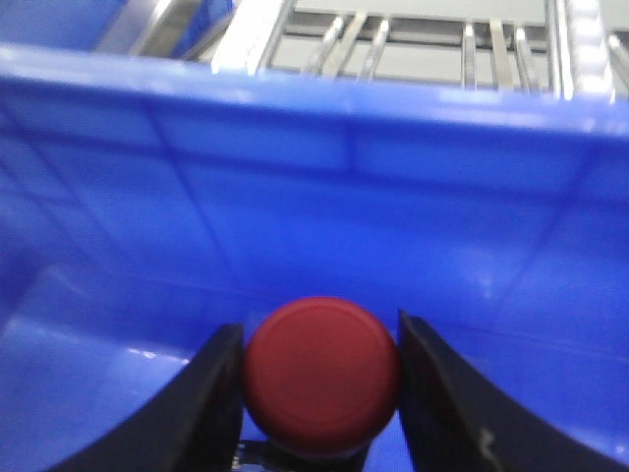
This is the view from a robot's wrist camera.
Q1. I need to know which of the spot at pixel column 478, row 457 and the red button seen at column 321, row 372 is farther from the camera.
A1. Between the red button seen at column 321, row 372 and the spot at pixel column 478, row 457, the one that lies farther from the camera is the red button seen at column 321, row 372.

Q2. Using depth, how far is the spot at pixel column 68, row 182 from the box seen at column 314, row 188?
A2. The straight-line distance between the spot at pixel column 68, row 182 and the box seen at column 314, row 188 is 109 mm.

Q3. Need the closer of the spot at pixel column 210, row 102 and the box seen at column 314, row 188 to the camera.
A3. Of the spot at pixel column 210, row 102 and the box seen at column 314, row 188, the camera is closer to the spot at pixel column 210, row 102.

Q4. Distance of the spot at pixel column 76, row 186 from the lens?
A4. As far as I can tell, the spot at pixel column 76, row 186 is 205 mm from the camera.

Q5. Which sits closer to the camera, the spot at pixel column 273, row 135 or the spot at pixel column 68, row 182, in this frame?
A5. Comparing the spot at pixel column 273, row 135 with the spot at pixel column 68, row 182, the nearer to the camera is the spot at pixel column 273, row 135.

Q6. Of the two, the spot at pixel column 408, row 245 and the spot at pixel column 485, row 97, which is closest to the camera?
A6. Checking the spot at pixel column 408, row 245 against the spot at pixel column 485, row 97, the one with less depth is the spot at pixel column 485, row 97.

